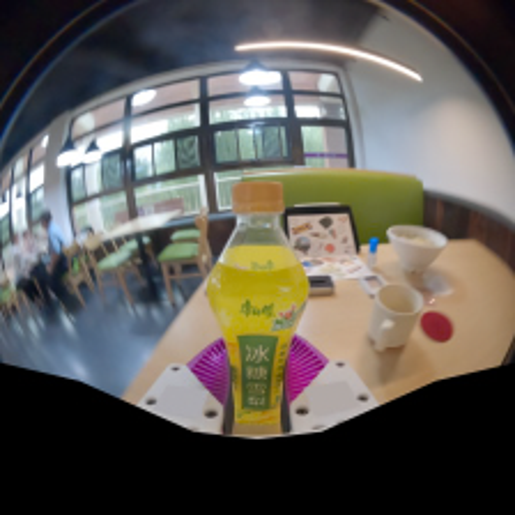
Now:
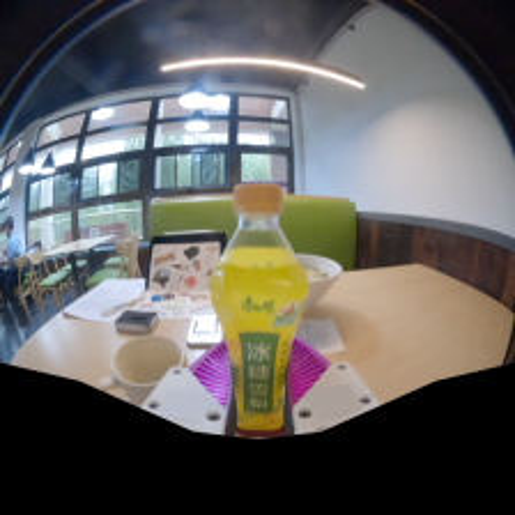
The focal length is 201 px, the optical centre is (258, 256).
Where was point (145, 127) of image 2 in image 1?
[198, 105]
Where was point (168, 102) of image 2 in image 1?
[217, 80]
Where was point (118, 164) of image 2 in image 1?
[174, 141]
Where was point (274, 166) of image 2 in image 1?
[334, 138]
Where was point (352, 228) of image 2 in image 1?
[419, 204]
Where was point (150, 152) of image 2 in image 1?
[207, 128]
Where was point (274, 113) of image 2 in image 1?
[326, 88]
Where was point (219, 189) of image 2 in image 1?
[283, 161]
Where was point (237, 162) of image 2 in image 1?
[298, 134]
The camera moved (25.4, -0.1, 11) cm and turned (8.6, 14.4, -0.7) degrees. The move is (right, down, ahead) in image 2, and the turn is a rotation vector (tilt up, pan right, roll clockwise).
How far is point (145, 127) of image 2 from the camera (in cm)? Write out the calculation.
Same point in image 1: (198, 105)
Lens distortion: too large to triangulate
Depth: about 227.3 cm
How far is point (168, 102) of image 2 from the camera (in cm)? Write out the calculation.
Same point in image 1: (217, 80)
Lens distortion: too large to triangulate
Depth: about 227.1 cm
